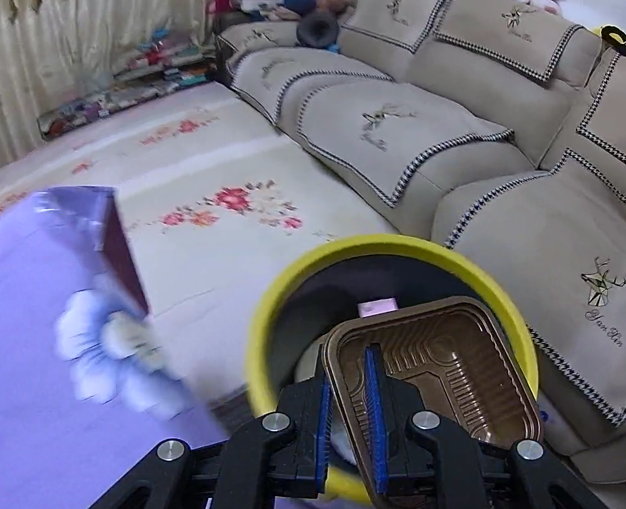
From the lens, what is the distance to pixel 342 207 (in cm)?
108.2

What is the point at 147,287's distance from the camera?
84.0cm

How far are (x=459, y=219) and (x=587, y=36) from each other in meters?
0.94

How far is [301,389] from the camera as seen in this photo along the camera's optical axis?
9.1cm

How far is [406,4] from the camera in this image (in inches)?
50.26

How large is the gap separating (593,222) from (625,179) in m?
0.25

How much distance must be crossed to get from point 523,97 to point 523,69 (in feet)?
0.39

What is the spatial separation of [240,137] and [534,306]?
1309mm

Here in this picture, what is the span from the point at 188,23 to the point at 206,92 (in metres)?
0.79

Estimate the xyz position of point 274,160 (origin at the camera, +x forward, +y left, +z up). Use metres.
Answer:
(1.286, 0.155, 0.368)

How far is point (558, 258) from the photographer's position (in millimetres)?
588

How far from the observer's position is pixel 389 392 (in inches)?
3.25

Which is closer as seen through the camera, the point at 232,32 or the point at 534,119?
the point at 534,119

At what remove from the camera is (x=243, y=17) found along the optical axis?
163.0 centimetres

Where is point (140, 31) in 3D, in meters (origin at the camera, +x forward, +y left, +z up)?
(1.834, 1.291, 1.629)

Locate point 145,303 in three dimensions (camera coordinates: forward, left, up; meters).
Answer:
(0.492, 0.271, -0.074)

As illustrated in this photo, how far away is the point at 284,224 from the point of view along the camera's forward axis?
1.02 metres

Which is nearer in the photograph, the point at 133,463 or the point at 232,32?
the point at 133,463

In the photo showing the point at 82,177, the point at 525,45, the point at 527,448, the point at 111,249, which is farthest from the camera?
the point at 82,177

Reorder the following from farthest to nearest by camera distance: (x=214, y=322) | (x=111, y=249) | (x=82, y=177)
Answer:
(x=82, y=177) > (x=214, y=322) > (x=111, y=249)

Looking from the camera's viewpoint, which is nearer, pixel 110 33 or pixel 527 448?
pixel 527 448

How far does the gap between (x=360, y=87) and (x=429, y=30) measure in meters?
0.54

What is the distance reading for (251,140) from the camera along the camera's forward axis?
140.0 centimetres
